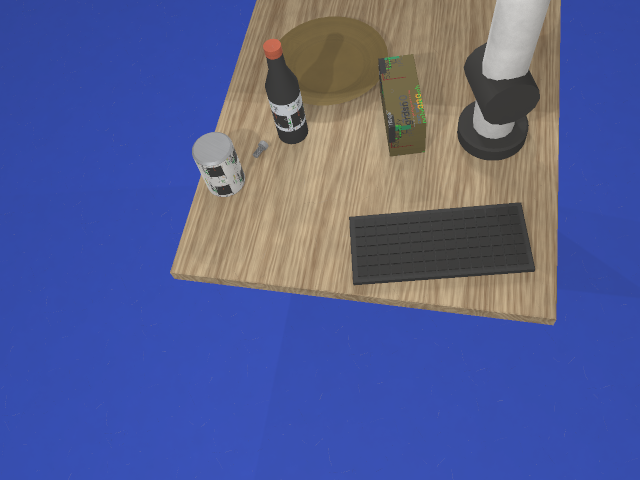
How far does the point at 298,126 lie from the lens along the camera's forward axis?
1.217 metres

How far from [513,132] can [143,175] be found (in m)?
1.645

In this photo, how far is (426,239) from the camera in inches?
43.44

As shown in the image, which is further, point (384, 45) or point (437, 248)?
point (384, 45)

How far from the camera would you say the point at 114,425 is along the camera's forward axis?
6.559 ft

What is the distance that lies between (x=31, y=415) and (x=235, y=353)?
26.55 inches

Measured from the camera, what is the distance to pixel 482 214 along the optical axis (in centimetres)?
111.4

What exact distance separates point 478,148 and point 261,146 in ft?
1.338

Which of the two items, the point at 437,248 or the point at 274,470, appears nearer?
the point at 437,248

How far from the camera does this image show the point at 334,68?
4.371 ft

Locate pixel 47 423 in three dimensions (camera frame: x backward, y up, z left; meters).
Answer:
(-2.028, -0.578, 0.858)

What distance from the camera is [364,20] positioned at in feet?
4.573

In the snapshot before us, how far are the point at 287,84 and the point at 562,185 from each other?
4.647 feet

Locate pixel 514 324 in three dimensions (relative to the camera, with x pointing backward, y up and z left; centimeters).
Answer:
(-200.4, -26.3, -60.5)

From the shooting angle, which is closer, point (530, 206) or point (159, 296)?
point (530, 206)

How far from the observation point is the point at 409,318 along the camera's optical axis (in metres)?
2.054

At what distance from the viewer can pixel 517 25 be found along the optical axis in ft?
3.074
